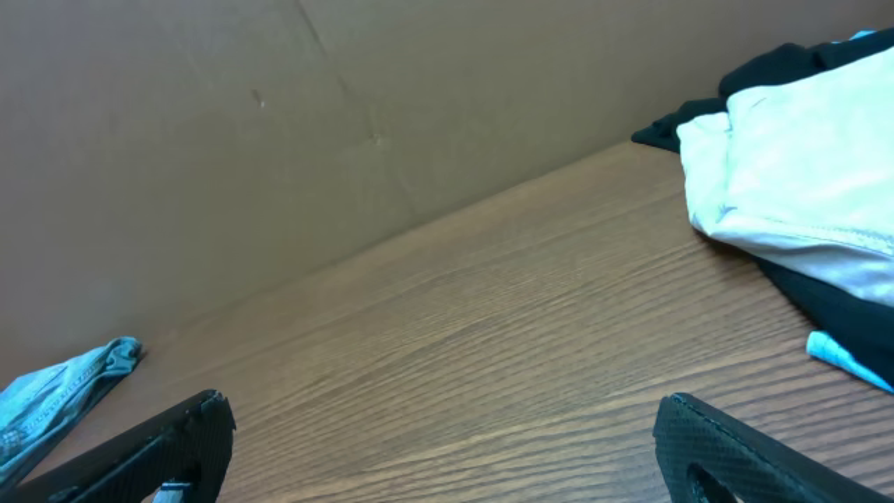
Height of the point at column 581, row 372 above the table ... 0.00 m
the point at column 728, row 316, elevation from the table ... 0.00 m
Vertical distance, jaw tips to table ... 0.18 m
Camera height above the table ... 0.25 m
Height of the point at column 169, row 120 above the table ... 0.27 m
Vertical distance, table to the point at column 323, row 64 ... 0.24 m
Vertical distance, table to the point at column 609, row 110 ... 0.04 m
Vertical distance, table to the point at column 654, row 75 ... 0.06 m
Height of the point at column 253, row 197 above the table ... 0.14 m
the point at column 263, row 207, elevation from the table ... 0.12 m
